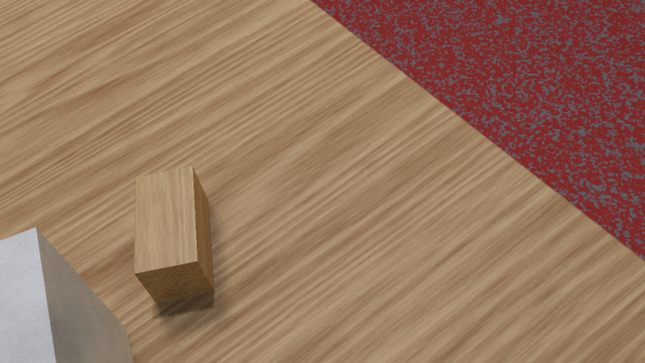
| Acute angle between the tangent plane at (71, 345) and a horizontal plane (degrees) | 90 |
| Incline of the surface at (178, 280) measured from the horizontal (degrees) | 90 |
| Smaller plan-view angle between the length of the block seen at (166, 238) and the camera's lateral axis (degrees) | 81 |
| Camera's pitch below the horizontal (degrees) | 53 |
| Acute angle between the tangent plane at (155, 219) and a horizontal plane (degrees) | 0 |
